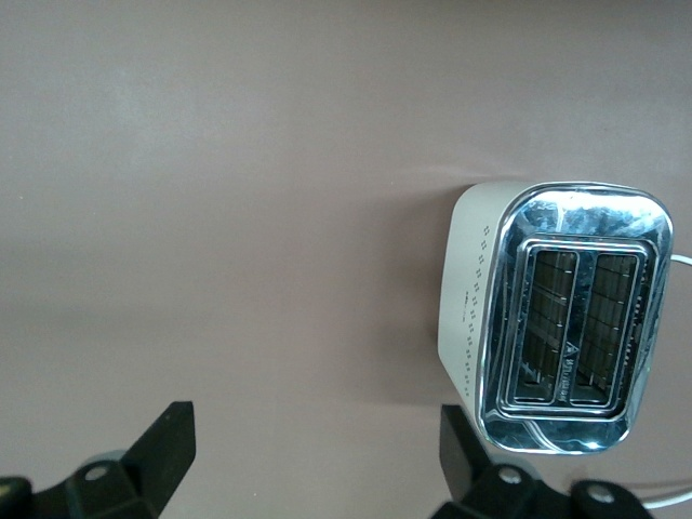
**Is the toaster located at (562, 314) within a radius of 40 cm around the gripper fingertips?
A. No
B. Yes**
B

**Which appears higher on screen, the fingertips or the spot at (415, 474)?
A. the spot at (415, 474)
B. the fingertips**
B

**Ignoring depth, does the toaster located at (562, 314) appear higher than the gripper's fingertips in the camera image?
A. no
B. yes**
B

